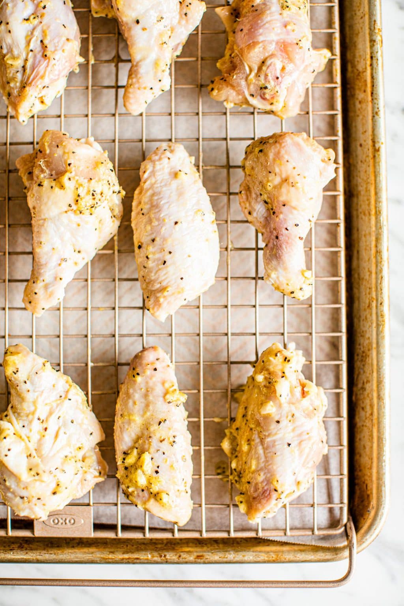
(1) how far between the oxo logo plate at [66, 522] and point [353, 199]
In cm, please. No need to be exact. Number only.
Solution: 21
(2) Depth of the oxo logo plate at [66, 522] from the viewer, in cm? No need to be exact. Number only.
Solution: 37
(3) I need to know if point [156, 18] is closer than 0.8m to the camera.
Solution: yep
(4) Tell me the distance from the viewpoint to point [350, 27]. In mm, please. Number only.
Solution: 378
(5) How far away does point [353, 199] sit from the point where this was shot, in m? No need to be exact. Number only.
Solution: 0.38
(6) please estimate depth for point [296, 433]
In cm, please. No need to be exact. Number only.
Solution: 35
